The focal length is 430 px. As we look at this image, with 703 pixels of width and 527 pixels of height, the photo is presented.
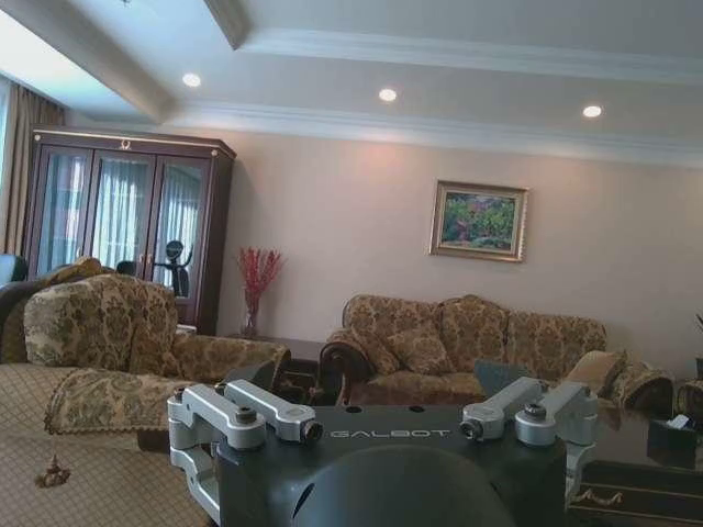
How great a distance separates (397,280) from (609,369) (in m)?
1.70

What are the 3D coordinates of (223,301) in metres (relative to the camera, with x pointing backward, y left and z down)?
(-3.814, 1.156, 0.278)

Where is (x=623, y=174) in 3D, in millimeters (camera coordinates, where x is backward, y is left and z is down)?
(-3720, -2320, -830)

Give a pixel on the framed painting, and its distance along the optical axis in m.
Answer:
(480, 220), 3.741 m

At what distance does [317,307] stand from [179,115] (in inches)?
84.13

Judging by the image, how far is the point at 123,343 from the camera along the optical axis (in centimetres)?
184.5

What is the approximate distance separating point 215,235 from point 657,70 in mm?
3322

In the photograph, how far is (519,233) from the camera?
3.72m

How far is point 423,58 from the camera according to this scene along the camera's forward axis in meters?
2.77

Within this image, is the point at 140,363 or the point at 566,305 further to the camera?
the point at 566,305

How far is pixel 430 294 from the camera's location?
375.4 cm

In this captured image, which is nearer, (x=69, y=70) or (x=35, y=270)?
(x=69, y=70)

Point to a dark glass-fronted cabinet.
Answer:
(122, 220)

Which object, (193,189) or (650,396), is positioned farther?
(193,189)

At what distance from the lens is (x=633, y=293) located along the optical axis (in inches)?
145.18

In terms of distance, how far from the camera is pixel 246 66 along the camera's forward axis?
10.115 feet

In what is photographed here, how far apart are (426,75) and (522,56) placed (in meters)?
0.62

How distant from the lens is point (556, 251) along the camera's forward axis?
12.217 ft

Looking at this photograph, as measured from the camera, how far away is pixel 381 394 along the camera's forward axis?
2.68 m
